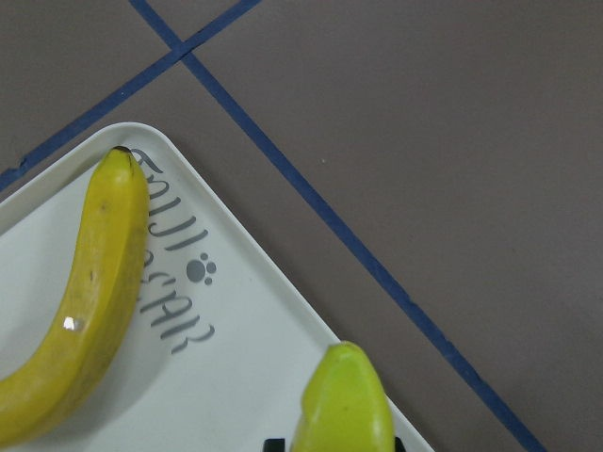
[INFO] 3D distance between the spot at pixel <32, 88> and the spot at pixel <231, 262>: 0.185 m
[INFO] the spot at pixel <231, 262> camera range: 0.286 m
[INFO] the spot at pixel <591, 97> depth (from camera): 0.325 m
[INFO] Euclidean distance the spot at pixel <45, 206> to the spot at pixel <37, 131>: 0.054 m
[INFO] lens-to-spot at pixel <583, 201> distance: 0.310 m
[INFO] the spot at pixel <37, 131> distance from viewpoint: 0.297 m
[INFO] viewer distance to the spot at pixel <193, 294>: 0.281 m
[INFO] range to the spot at pixel <45, 206>: 0.286 m
